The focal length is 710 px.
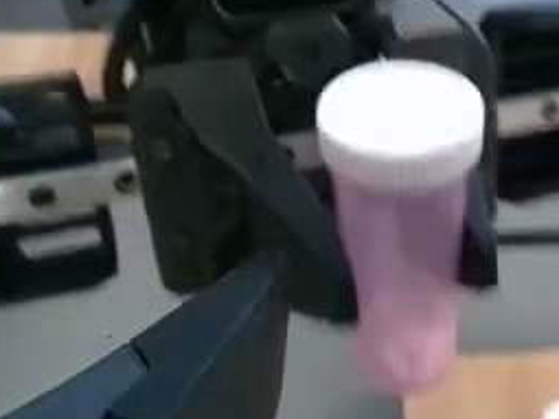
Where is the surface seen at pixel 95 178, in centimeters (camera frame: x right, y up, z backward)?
(-4.9, 0.9, -20.2)

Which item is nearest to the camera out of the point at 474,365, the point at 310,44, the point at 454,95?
the point at 454,95

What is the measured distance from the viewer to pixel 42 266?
200 millimetres

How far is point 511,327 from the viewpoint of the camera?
539 millimetres

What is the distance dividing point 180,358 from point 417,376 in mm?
81

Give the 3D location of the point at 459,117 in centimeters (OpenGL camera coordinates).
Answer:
(3.1, 1.6, -11.8)

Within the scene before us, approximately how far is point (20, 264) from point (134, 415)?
0.144 meters

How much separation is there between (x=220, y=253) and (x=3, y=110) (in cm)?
6.8

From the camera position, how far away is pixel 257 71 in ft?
0.633

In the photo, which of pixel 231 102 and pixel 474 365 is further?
pixel 474 365

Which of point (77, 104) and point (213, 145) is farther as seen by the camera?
point (77, 104)

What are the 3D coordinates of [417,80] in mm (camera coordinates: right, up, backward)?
(25, 23, -125)

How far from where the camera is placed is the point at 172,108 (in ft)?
0.567

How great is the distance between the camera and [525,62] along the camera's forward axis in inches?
8.01

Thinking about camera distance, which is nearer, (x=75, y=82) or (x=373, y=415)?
(x=75, y=82)

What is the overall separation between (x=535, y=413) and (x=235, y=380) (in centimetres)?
42.3

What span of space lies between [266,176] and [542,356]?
388 mm

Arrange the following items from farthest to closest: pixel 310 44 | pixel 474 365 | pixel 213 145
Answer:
pixel 474 365 → pixel 310 44 → pixel 213 145

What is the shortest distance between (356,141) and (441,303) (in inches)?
1.67

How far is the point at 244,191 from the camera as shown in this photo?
0.154 meters

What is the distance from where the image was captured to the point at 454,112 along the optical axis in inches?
4.68

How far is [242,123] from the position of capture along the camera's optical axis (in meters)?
0.159

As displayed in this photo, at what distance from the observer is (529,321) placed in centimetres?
54.1
